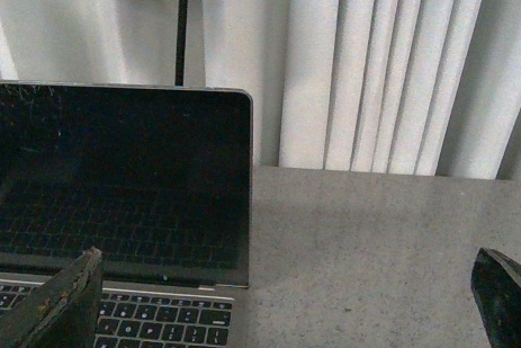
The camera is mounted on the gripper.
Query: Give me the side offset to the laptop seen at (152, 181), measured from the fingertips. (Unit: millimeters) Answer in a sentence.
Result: Relative to the jaws, the side-to-side position of the laptop seen at (152, 181) is 81 millimeters left.
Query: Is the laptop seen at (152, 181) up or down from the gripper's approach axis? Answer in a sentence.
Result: For pointing at the laptop seen at (152, 181), the required vertical shift in the end effector's frame is down.
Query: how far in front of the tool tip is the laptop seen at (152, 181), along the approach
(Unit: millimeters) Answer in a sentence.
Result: Depth-wise, along the approach, the laptop seen at (152, 181) lies in front of the fingers by 220 millimeters.
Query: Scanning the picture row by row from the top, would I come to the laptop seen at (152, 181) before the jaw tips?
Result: Yes.
